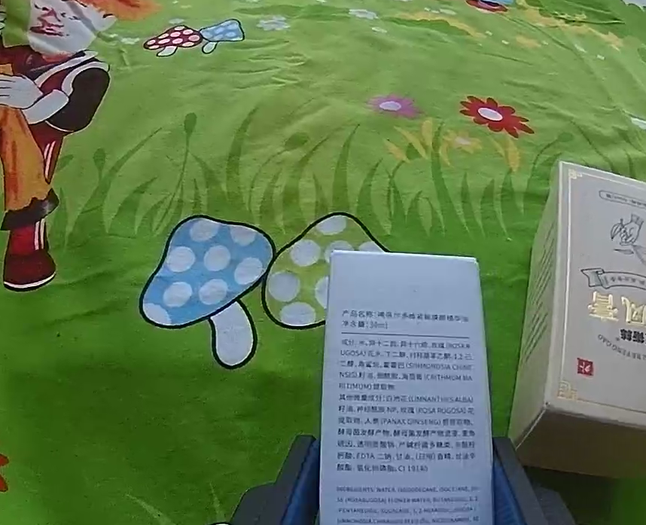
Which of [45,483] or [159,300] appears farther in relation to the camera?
[159,300]

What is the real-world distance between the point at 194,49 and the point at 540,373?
25.4 centimetres

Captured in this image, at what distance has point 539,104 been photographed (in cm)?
25.0

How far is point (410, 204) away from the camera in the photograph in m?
0.192

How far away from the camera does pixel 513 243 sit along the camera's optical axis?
18.5 cm

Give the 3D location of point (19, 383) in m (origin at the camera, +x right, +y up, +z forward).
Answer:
(-0.111, -0.038, 0.137)

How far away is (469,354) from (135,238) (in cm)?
13.2

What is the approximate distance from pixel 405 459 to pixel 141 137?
0.615 feet

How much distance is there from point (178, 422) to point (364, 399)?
0.067 metres

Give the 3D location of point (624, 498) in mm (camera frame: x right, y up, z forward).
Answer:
(108, -84, 126)

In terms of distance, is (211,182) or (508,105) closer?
(211,182)

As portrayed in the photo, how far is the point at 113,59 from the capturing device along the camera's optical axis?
249mm

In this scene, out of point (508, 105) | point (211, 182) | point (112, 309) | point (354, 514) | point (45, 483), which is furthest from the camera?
point (508, 105)

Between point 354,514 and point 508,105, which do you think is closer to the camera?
point 354,514

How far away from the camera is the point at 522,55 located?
0.937 ft

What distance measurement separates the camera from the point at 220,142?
0.679 ft

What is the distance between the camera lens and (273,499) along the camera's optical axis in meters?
0.083

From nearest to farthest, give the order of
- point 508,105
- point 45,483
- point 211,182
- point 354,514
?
point 354,514 < point 45,483 < point 211,182 < point 508,105

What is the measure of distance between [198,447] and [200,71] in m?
0.198

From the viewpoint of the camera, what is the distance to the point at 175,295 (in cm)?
16.0

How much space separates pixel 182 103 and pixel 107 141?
43 mm

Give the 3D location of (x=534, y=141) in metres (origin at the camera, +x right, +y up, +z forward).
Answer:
(0.111, 0.069, 0.227)

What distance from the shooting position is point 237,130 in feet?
0.695
